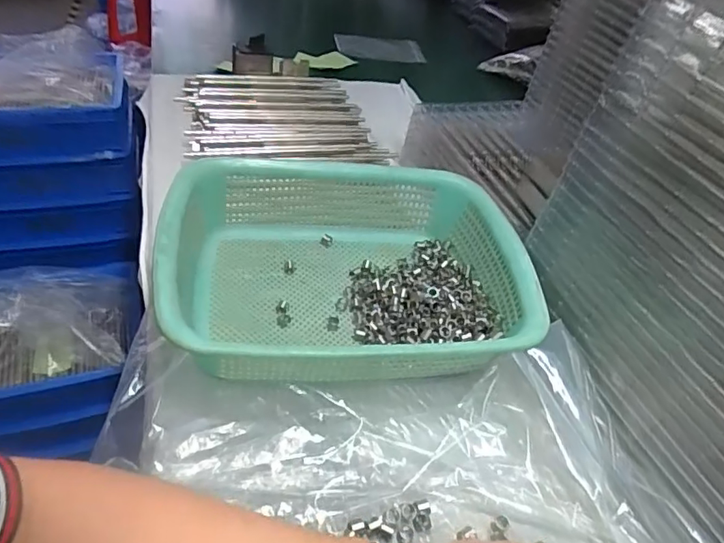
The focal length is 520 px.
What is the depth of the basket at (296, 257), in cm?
44.9
